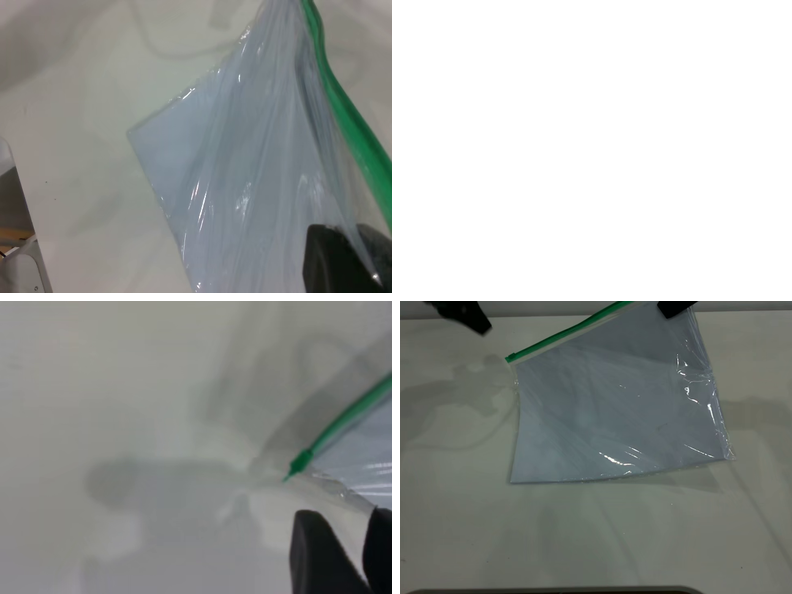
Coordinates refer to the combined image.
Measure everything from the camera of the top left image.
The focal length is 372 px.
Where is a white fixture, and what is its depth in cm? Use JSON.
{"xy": [18, 269], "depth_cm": 72.5}
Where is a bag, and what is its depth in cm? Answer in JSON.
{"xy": [245, 183], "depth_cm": 33.8}
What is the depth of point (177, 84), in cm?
39.9
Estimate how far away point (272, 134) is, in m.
0.34
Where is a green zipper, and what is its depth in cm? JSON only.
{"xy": [349, 128], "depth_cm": 31.3}
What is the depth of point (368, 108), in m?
0.32
